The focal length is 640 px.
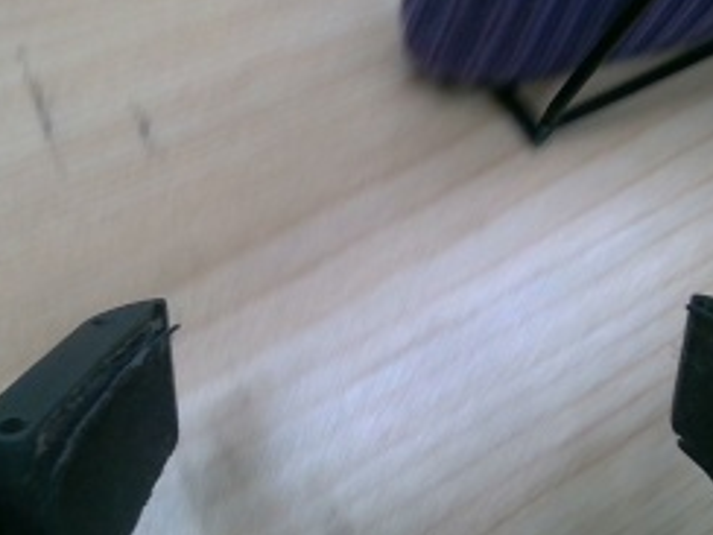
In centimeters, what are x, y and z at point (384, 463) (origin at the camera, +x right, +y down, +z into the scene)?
(0.5, 3.8, 12.2)

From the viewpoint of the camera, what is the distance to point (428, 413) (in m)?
0.12

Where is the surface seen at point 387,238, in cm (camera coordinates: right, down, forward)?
(0.7, -0.6, 14.1)

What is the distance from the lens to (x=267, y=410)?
4.98 inches

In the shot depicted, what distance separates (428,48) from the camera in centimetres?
14.6

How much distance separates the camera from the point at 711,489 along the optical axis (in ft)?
0.39

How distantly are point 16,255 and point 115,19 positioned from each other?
0.228 feet

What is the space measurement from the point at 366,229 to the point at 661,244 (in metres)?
0.07

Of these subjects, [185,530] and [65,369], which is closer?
[65,369]

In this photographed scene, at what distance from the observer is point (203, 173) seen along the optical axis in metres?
0.15

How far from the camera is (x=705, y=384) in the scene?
89 mm

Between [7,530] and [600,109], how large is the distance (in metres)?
0.14

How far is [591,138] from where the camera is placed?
0.493 feet

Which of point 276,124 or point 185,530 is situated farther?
point 276,124

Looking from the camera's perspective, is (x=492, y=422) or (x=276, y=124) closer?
(x=492, y=422)

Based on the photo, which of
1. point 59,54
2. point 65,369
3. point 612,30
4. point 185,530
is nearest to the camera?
point 65,369

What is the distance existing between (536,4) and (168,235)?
0.303 ft

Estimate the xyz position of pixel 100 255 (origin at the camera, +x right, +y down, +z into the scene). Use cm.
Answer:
(-5.7, -0.3, 14.2)

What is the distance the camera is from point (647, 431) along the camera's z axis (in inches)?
4.82

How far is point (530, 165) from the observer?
14.8 cm

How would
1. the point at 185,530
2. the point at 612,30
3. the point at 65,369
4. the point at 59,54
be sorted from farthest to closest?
the point at 59,54, the point at 612,30, the point at 185,530, the point at 65,369

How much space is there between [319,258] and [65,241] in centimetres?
5.8
